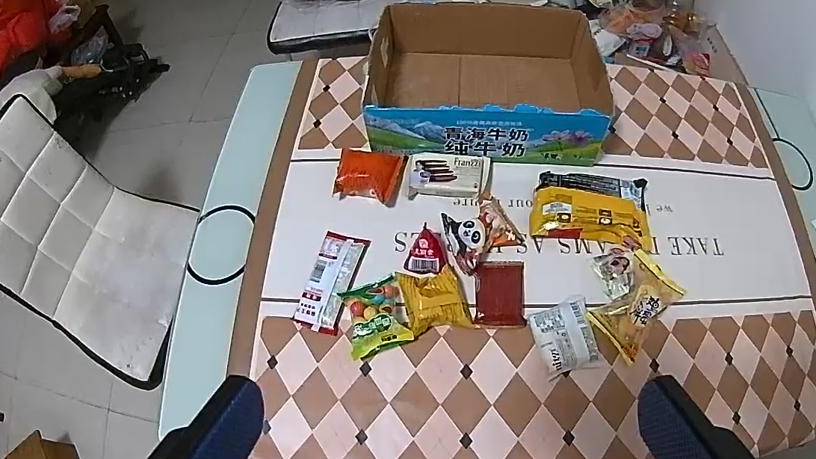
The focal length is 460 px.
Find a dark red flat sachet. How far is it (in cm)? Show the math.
Location: (500, 294)
Edges: (498, 260), (500, 327)
Size in pixels = sqrt((500 - 498)^2 + (327 - 260)^2) = 67 px
True size ≈ 6.4 cm
Depth = focal length * true size / size in pixels = 460 * 6.4 / 67 = 43.9 cm
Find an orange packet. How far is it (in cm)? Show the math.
Location: (369, 174)
Edges: (337, 170), (401, 181)
Size in pixels = sqrt((401 - 337)^2 + (181 - 170)^2) = 65 px
True size ≈ 6.8 cm
Depth = focal length * true size / size in pixels = 460 * 6.8 / 65 = 48.1 cm
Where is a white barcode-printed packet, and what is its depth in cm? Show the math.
Location: (567, 335)
Edges: (553, 307), (576, 369)
Size in pixels = sqrt((576 - 553)^2 + (369 - 307)^2) = 66 px
True size ≈ 6.0 cm
Depth = focal length * true size / size in pixels = 460 * 6.0 / 66 = 41.8 cm
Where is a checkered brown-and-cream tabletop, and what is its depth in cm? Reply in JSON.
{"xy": [521, 410], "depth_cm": 38.2}
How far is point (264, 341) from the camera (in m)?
0.41
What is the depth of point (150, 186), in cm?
128.7
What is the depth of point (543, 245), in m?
0.46
